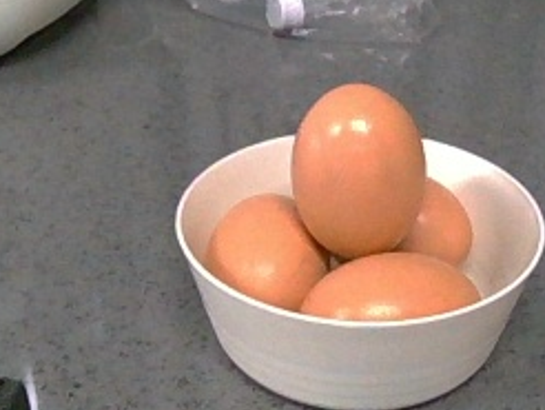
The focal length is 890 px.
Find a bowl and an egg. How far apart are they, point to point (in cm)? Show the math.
Bowl: pixel (355, 366), depth ≈ 24.8 cm
Egg: pixel (360, 160), depth ≈ 26.3 cm
Gap across the image ≈ 5.9 cm
Depth gap = 26.3 - 24.8 = 1.5 cm
Total distance = sqrt(gap across the image^2 + depth gap^2) = sqrt(5.9^2 + 1.5^2) = 6.1 cm
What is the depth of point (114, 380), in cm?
28.2
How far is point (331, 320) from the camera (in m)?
0.238
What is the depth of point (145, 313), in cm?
31.2
